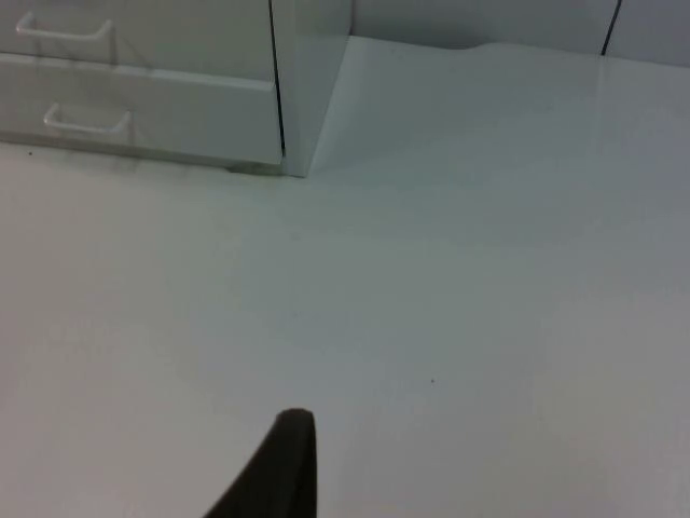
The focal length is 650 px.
The distance between the lens and point <652, 501> is 402 mm.
Measured point to point, point <508, 206> and point <657, 310> are 145 mm apart.
The estimated depth of point <244, 383> from the camera is 452 mm.
Relative to the camera, point <209, 94> sits at a depth of 517 mm.
